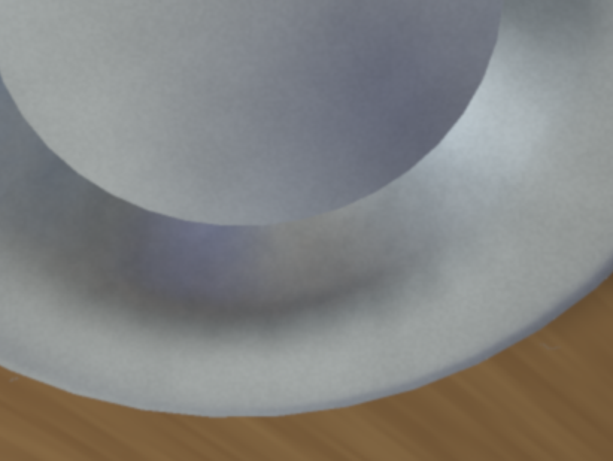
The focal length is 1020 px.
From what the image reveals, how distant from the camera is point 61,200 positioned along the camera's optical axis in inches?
6.91

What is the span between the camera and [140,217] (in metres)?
0.18

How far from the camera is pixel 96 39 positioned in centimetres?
16.0

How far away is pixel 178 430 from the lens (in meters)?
0.22

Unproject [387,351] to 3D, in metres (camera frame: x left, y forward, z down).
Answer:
(-0.015, 0.188, 0.022)

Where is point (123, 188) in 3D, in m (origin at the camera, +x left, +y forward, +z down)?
(0.032, 0.178, -0.007)

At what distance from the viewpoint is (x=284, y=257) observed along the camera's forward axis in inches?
7.34

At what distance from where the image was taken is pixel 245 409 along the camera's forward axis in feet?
0.63

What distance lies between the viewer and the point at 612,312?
0.21 meters

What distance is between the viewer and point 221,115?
0.559 feet
